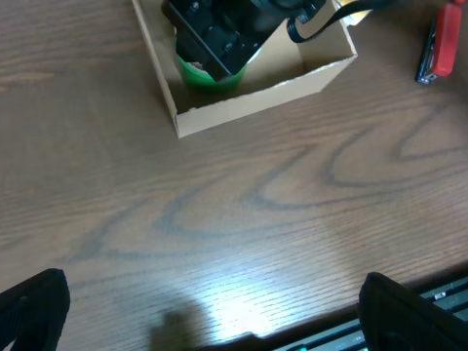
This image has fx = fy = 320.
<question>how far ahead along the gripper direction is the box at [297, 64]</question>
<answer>36.3 centimetres ahead.</answer>
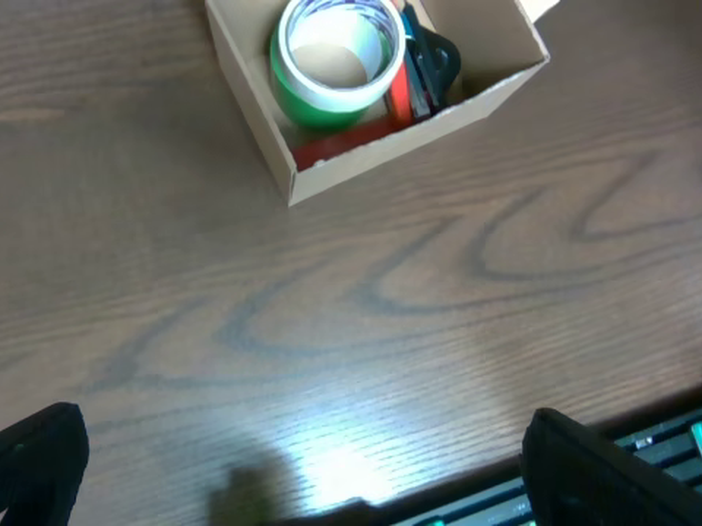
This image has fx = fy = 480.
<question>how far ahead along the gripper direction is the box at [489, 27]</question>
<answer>31.2 centimetres ahead.</answer>
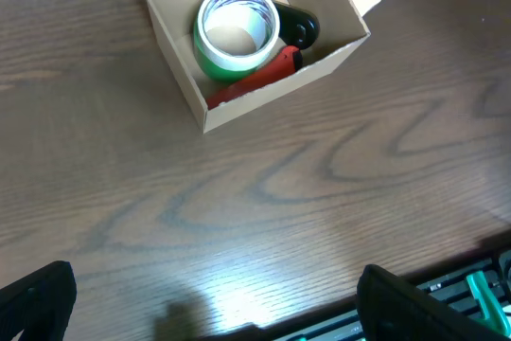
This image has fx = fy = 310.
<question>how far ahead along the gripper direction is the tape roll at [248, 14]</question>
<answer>33.6 centimetres ahead.</answer>
